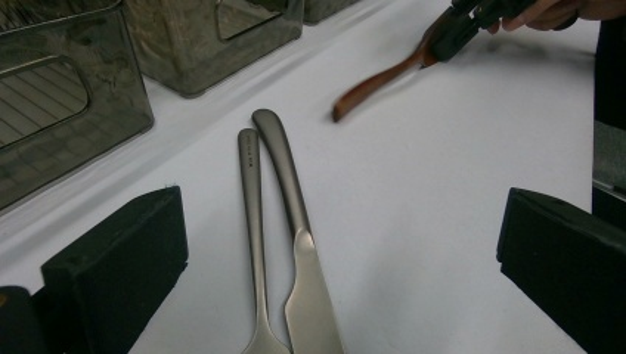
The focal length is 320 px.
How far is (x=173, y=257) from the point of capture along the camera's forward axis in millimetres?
80

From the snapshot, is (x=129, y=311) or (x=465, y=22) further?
(x=465, y=22)

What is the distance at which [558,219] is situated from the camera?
68mm

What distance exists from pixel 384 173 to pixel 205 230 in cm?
11.3

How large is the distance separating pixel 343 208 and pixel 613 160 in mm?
1459

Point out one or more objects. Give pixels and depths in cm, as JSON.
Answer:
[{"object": "metal knife", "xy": [291, 221], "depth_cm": 17.0}, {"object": "metal fork", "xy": [253, 221], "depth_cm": 16.4}]

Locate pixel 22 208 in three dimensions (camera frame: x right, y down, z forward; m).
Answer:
(-0.149, 0.016, 0.163)

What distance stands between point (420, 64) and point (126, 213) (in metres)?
0.30

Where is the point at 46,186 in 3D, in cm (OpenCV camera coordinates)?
(-14.5, 0.5, 17.3)

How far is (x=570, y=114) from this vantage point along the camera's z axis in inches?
10.76

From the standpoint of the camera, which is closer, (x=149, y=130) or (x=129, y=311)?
(x=129, y=311)

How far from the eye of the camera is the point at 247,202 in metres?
0.17

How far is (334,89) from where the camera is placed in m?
0.27

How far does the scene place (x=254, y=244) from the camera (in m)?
0.15

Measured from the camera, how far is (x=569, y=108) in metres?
0.28

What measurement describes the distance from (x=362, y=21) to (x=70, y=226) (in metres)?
0.34

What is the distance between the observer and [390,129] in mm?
237

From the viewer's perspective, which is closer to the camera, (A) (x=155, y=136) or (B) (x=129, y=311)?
(B) (x=129, y=311)
